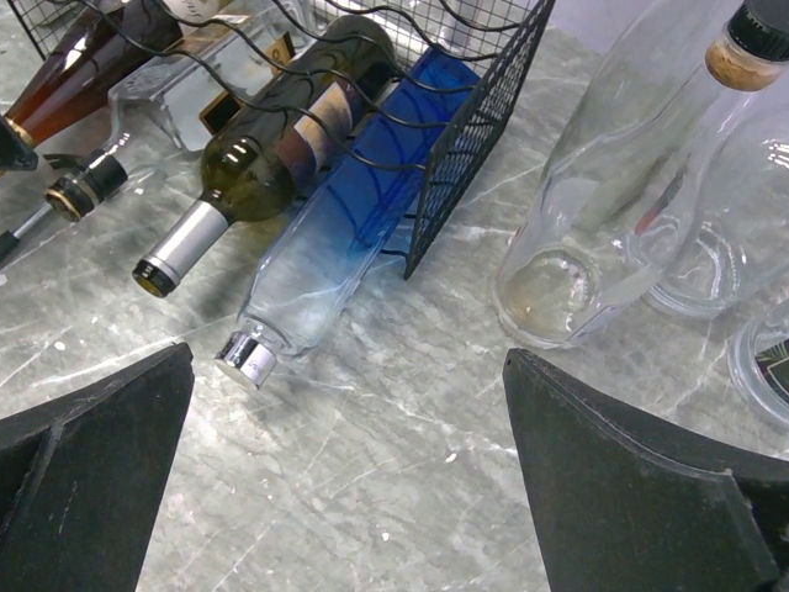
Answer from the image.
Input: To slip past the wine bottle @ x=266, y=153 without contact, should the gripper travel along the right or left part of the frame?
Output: right
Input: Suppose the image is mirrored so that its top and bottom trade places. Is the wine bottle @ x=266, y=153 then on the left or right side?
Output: left
